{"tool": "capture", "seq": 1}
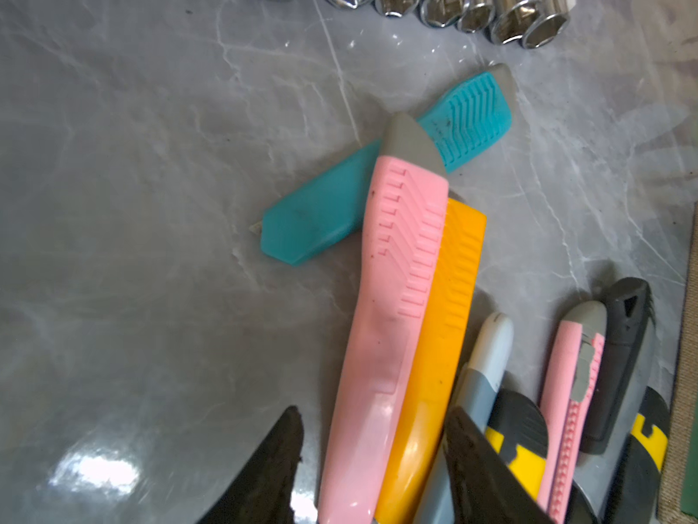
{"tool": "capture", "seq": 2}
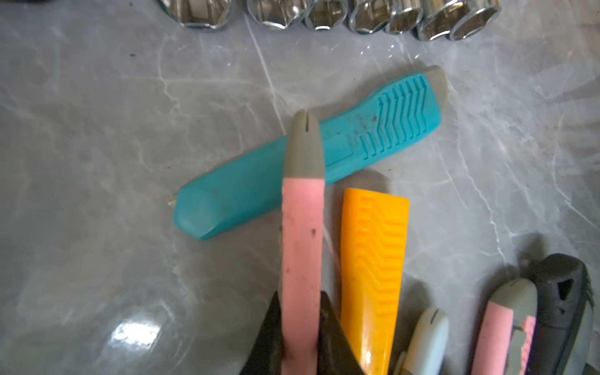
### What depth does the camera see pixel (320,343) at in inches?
2.8 inches

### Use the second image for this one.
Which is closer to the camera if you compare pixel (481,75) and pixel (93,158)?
pixel (93,158)

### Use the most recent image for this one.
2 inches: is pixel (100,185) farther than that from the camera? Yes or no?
yes

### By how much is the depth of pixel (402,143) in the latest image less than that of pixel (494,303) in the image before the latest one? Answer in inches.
1.9 inches

